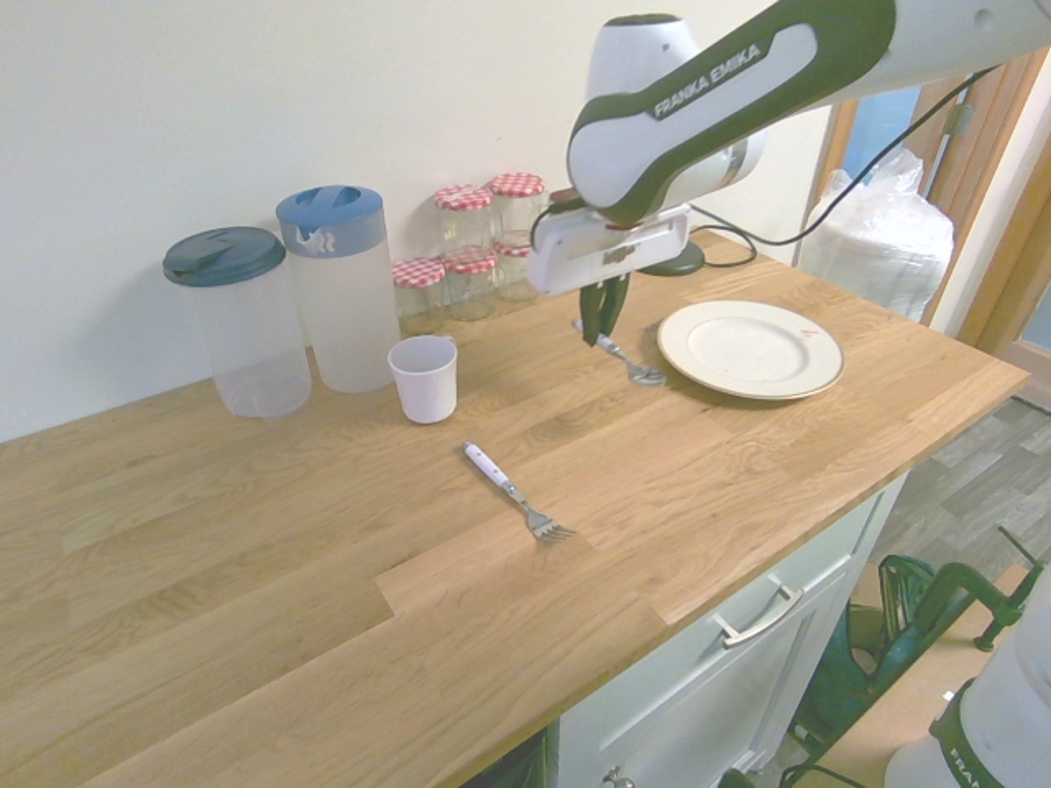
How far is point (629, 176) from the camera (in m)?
0.481
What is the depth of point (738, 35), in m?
0.393
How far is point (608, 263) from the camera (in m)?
0.696
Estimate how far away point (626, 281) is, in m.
0.741
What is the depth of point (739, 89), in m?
0.403
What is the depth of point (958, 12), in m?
0.336
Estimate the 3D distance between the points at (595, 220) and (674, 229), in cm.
11.7
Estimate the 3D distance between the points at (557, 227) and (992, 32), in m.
0.371
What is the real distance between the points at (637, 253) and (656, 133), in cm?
26.1
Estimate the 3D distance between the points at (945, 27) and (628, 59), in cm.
26.4
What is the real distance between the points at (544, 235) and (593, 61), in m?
0.161
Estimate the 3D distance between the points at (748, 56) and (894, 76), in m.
0.083
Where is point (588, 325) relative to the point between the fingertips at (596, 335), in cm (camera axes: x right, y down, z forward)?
-1.2, -1.0, -1.8
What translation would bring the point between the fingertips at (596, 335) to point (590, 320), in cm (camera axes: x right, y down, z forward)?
-1.1, -1.5, -2.9
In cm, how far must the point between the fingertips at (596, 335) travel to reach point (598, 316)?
4.3
